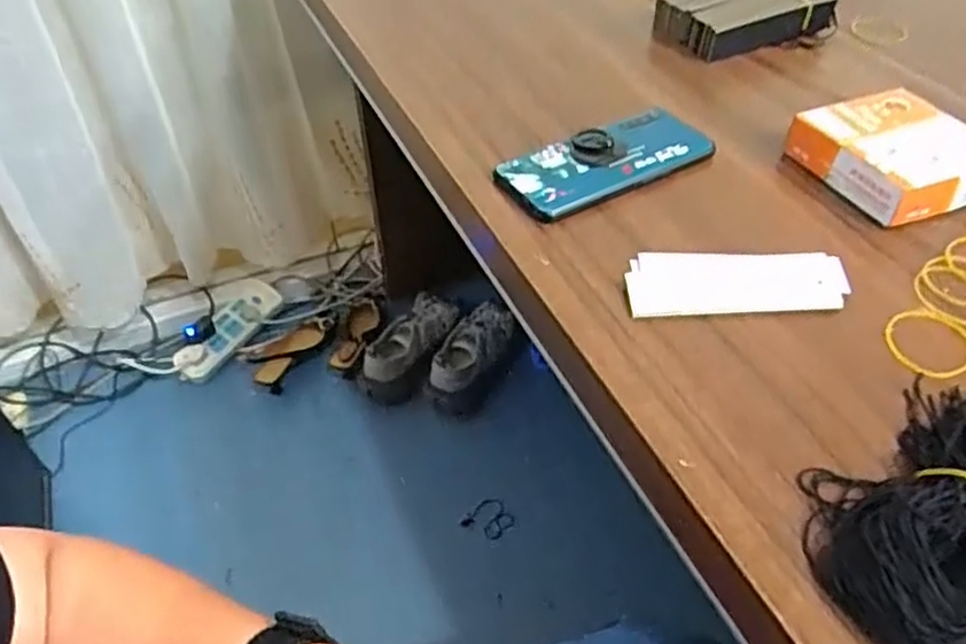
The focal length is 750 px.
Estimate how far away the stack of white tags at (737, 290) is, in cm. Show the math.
Edges: (624, 286), (847, 277)
Actual size ~ 13.9 cm
Size in pixels = sqrt((847 - 624)**2 + (286 - 277)**2) = 223 px
Depth = focal length * actual size / size in pixels = 750 * 13.9 / 223 = 46.7 cm
